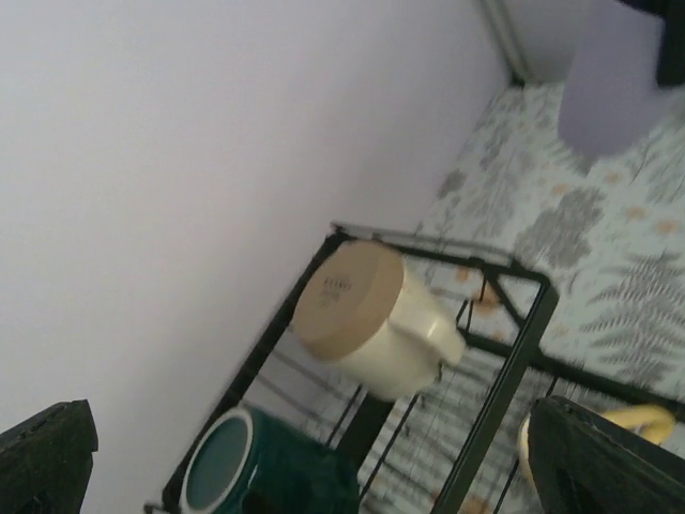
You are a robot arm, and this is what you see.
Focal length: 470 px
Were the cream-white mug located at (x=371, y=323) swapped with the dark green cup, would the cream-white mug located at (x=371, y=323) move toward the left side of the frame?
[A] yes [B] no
A
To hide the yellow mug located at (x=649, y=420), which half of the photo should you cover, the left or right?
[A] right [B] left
A
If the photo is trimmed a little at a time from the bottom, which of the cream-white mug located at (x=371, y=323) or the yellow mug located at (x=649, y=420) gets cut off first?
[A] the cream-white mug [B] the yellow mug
B
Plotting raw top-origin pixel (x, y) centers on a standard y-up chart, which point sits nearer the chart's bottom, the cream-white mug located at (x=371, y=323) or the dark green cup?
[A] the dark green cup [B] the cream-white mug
B
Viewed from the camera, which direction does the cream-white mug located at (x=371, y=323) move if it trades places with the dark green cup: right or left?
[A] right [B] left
B
